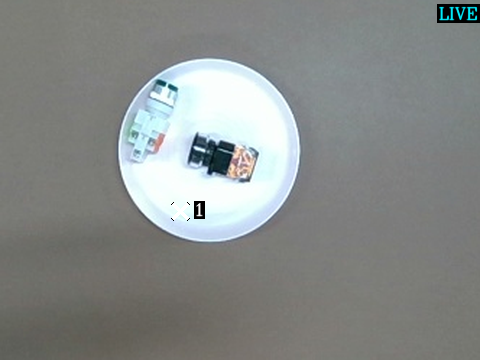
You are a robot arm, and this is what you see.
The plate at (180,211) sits 591 mm from the camera.
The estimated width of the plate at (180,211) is 186 mm.
